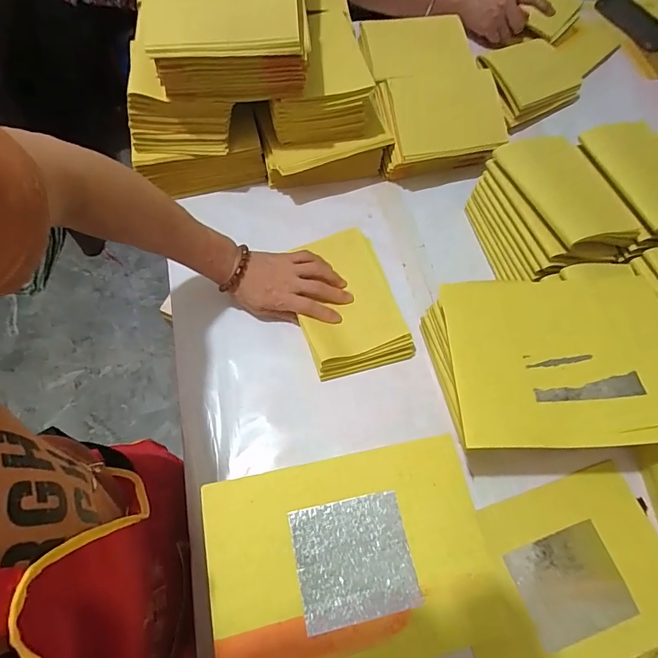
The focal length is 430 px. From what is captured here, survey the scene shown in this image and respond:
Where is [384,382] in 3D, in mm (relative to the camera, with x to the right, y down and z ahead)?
(66, 64, 512)

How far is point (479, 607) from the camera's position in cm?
33.7

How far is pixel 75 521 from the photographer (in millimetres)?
221

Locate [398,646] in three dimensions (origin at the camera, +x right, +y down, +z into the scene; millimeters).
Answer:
(53, 242, 324)

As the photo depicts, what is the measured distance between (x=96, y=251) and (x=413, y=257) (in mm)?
1453

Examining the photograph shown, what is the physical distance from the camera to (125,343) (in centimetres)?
146.7

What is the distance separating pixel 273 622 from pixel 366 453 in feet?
0.486

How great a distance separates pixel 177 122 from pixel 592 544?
2.155 ft

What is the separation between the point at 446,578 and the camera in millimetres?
345

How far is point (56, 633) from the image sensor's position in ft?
0.642

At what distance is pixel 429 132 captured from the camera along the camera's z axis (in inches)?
24.00

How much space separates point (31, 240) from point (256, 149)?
363 millimetres

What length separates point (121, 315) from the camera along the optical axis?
5.009 ft

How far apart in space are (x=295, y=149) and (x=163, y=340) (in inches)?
41.59

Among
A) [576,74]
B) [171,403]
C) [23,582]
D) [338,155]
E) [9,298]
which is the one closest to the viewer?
[23,582]

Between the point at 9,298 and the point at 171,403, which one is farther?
the point at 9,298

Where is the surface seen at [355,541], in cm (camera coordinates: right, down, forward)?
(2.2, 17.9, 35.8)

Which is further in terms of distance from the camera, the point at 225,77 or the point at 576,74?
the point at 576,74

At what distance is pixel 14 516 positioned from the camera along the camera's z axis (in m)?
0.189

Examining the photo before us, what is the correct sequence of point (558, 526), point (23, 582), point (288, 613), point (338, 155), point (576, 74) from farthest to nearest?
point (576, 74) → point (338, 155) → point (558, 526) → point (288, 613) → point (23, 582)

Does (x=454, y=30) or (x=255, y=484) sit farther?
(x=454, y=30)

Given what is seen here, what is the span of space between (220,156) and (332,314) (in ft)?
0.864

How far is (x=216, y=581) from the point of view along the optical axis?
1.108 ft
